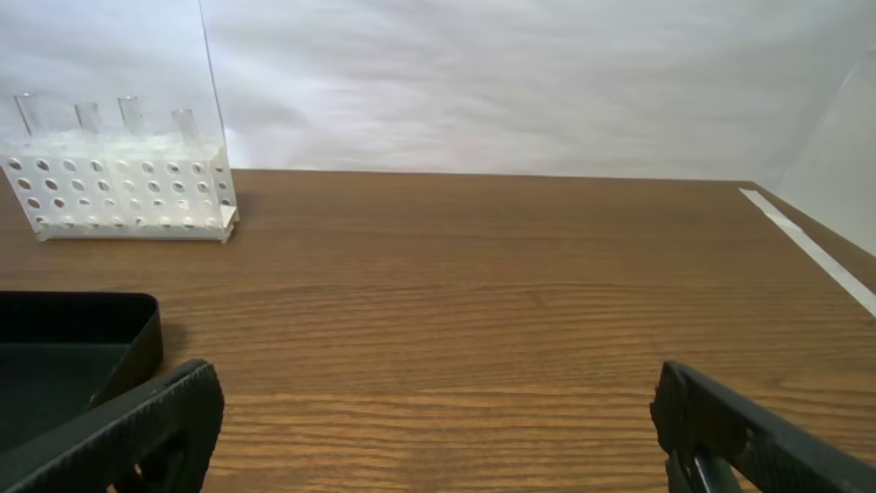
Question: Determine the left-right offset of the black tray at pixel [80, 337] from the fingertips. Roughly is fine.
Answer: 27 cm left

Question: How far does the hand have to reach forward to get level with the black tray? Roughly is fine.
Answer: 15 cm

